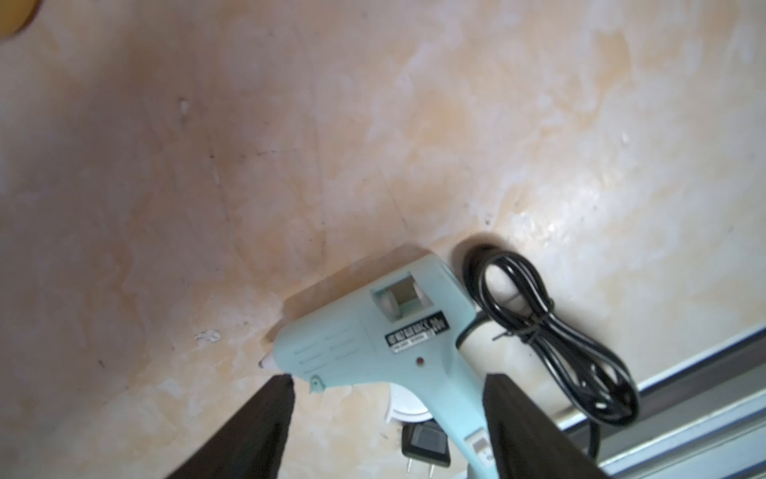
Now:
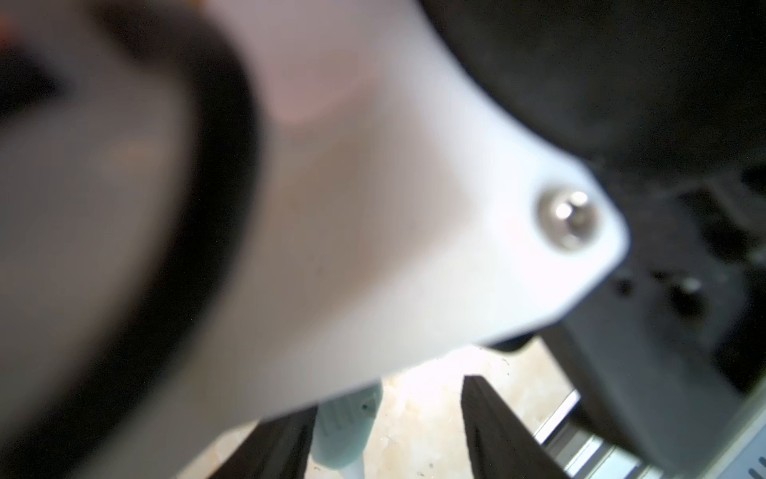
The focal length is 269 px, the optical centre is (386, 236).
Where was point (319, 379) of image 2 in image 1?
moved
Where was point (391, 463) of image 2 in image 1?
[350, 419]
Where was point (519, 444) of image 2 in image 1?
on the gripper
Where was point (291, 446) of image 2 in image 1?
on the gripper
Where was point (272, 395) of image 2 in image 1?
moved
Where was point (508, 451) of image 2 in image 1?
on the gripper
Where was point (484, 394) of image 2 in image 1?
on the gripper
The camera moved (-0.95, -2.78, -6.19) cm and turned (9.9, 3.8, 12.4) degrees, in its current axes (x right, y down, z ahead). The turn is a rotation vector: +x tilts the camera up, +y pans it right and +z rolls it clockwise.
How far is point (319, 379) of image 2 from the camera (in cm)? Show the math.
Same point in image 1: it moved, so can't triangulate
Depth by eye ≈ 4.6 cm
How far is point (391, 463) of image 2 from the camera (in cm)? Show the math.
Same point in image 1: (350, 419)
Lens distortion: small, but non-square pixels can throw off triangulation
Depth by eye ≈ 20.3 cm
